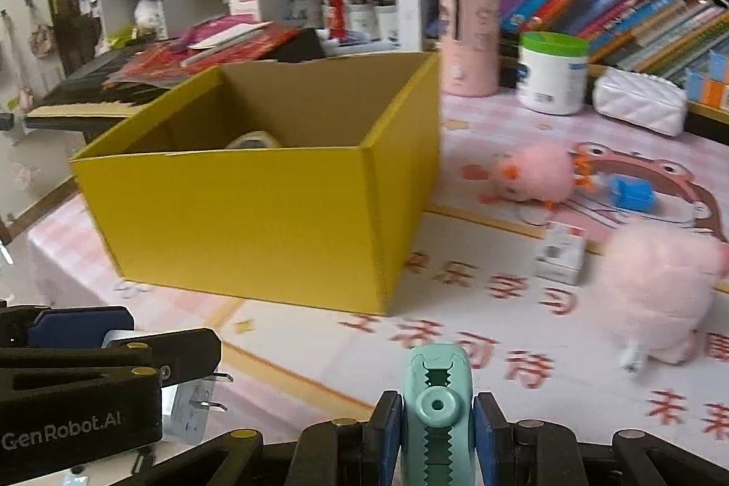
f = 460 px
- Panning which way, left or right, would be a mistake if you want the blue toy centred in the shot?
- left
- After a left-right flip of the image, is the blue toy to the left or right of the mint-green toothed clip?
- left
- Suppose the frame were flipped horizontally; would the small pink plush at <534, 171> then be leftward of the large pink plush at <661, 291>?
- no
- Moving straight from the camera at a steady speed, which of the blue toy or the large pink plush at <661, 291> would be reached sooner?
- the large pink plush
- In standard pixel coordinates, does the mint-green toothed clip have a smaller x-coordinate than the white jar?
- yes
- For the shortest reach from an image edge to the small pink plush at <534, 171>, should the arm enter from the left or right edge?
- right
